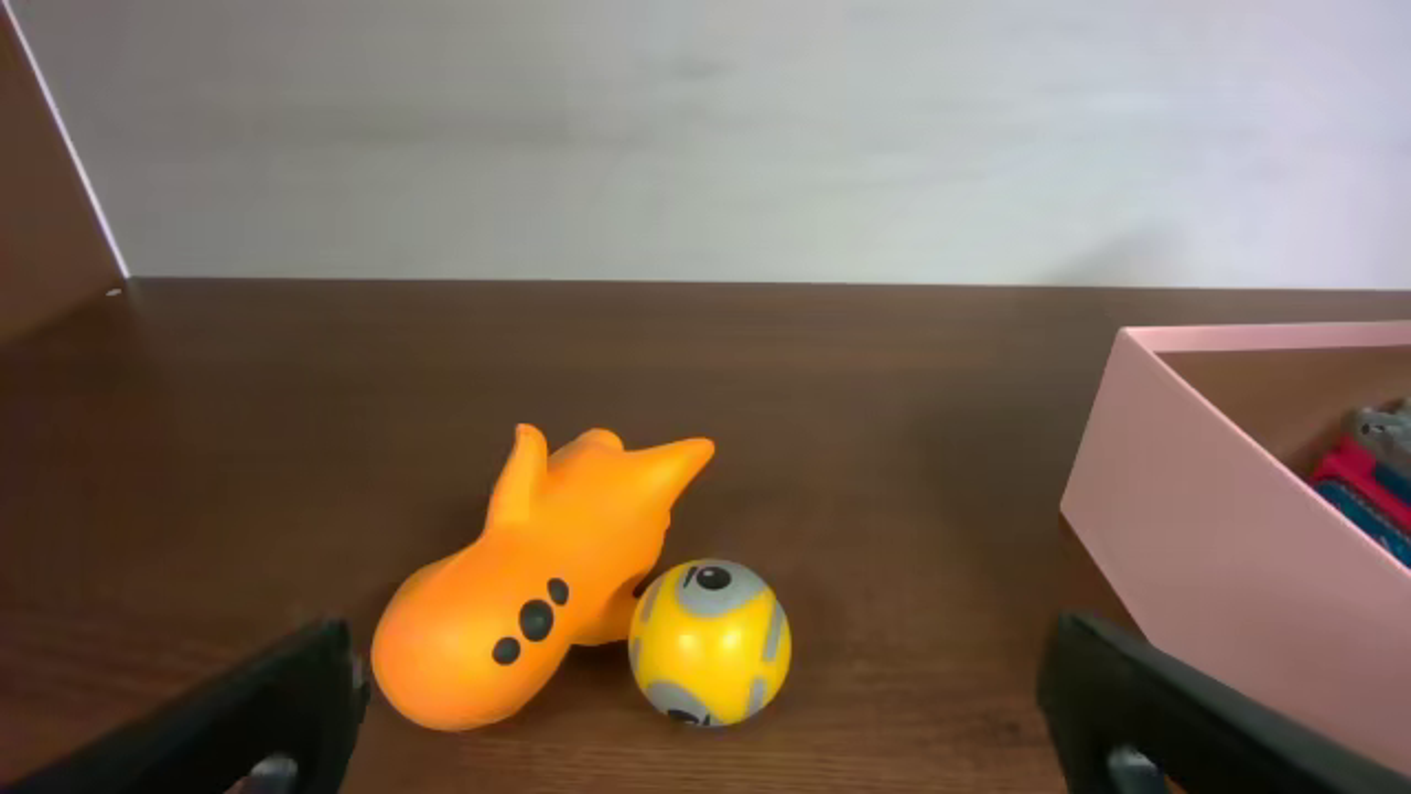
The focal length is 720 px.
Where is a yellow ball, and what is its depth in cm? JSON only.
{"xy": [708, 638], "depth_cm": 23.4}
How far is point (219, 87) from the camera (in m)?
0.56
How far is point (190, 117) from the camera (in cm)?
56.8
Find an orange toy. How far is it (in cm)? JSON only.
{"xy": [525, 596], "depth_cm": 24.9}
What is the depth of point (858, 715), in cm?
26.6
